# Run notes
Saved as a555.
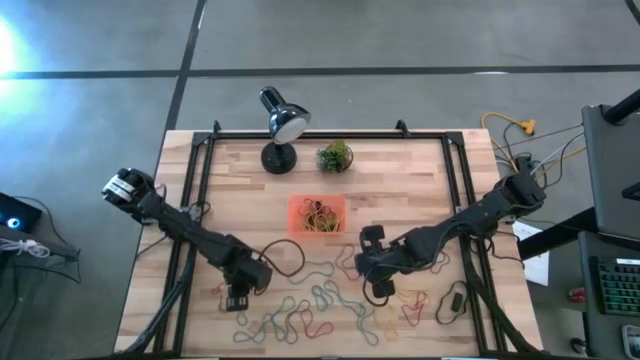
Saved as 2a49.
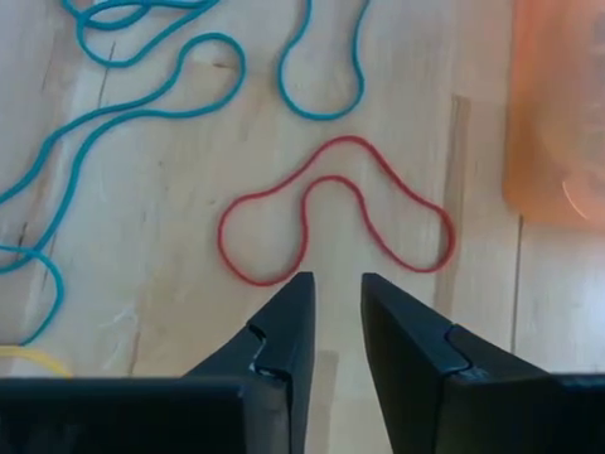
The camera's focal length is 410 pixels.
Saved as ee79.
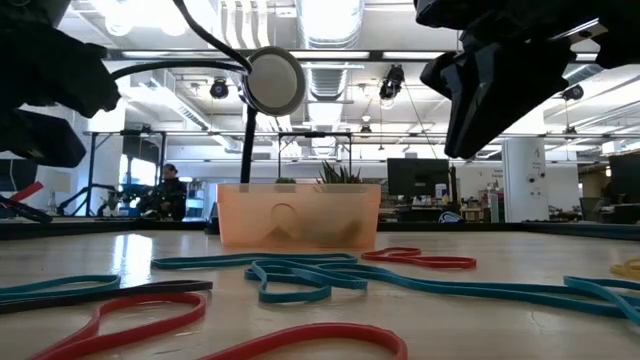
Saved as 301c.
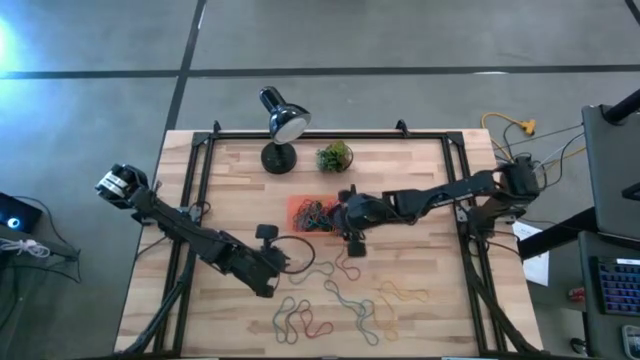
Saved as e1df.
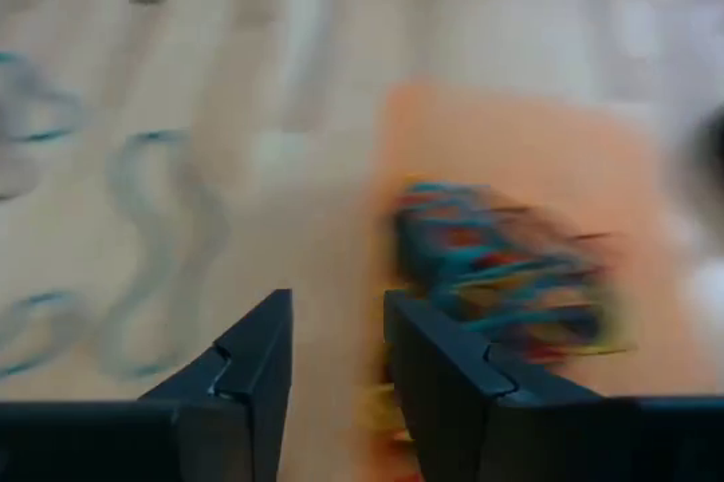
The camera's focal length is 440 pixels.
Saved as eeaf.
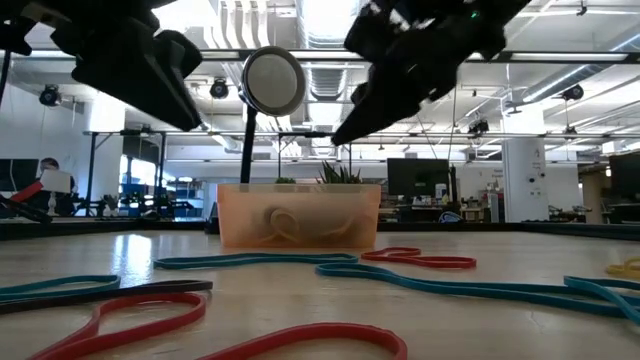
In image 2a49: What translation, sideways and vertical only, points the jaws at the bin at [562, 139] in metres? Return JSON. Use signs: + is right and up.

{"right_m": 0.095, "up_m": 0.029}

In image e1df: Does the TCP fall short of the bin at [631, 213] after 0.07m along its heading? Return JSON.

{"answer": true}

